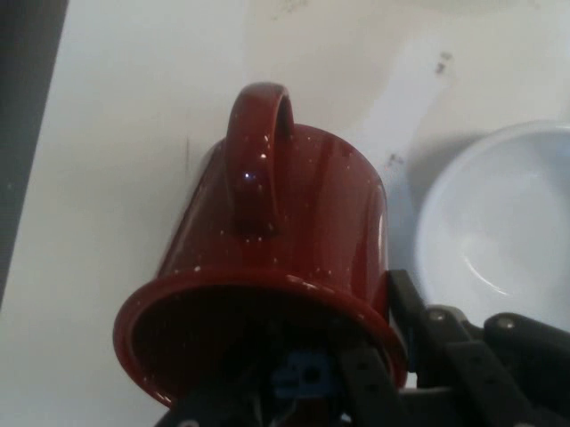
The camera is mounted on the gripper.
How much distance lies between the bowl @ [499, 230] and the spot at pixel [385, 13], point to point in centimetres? I'd say 16.7 cm.
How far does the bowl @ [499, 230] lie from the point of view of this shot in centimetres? Somewhere near 36.4 cm.
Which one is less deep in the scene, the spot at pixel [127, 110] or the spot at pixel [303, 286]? The spot at pixel [303, 286], by the look of it.
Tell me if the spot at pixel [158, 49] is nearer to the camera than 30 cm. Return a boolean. false
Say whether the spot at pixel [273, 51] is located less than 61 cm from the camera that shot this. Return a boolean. true
